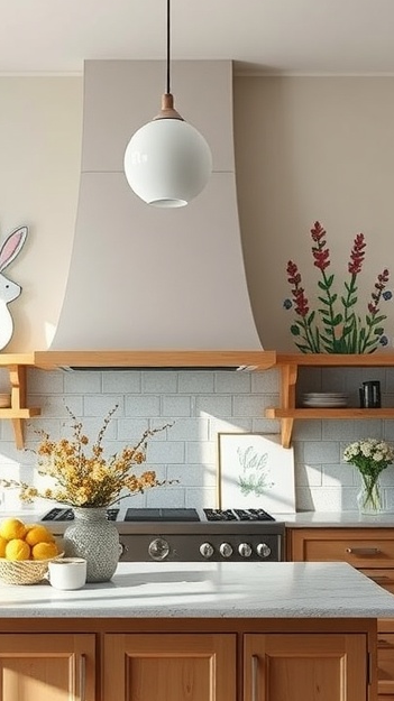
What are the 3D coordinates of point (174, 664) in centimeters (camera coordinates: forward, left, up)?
(349, 7, -99)

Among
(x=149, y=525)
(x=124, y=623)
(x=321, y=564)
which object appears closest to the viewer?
(x=124, y=623)

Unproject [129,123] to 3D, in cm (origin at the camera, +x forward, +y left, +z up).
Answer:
(551, 33, 111)

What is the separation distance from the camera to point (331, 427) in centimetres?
574

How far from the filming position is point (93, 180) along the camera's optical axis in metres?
5.46

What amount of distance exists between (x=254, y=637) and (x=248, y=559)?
152cm

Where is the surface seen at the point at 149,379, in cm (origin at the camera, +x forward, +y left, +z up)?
(569, 24, -15)

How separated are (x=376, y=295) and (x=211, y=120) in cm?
121

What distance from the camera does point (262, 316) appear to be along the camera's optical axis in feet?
18.8

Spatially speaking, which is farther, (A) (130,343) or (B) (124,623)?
(A) (130,343)

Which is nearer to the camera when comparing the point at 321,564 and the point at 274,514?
the point at 321,564

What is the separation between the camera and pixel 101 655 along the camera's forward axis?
11.4 ft

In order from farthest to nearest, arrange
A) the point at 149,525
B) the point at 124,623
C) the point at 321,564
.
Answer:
the point at 149,525, the point at 321,564, the point at 124,623

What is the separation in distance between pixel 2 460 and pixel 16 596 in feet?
7.46

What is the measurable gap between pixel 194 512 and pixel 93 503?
1720 millimetres

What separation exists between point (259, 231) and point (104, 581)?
8.27ft

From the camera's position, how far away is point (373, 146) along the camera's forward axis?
581cm

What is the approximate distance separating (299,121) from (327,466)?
1.77m

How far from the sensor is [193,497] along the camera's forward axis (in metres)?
5.66

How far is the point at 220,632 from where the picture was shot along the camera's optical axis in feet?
11.5

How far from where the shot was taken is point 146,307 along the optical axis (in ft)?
17.6

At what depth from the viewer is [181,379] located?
5.71 metres
